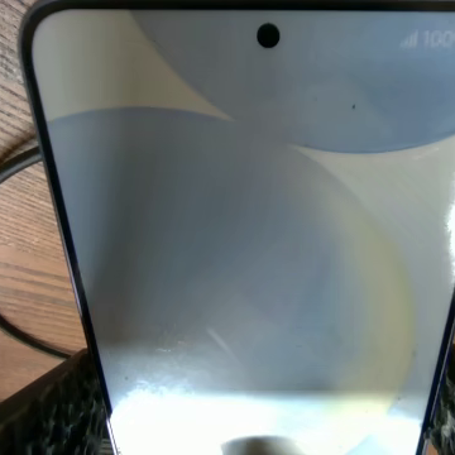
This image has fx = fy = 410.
delta to the phone at [269, 132] (gripper frame) = 0.000 m left; 0.057 m up; 0.006 m back
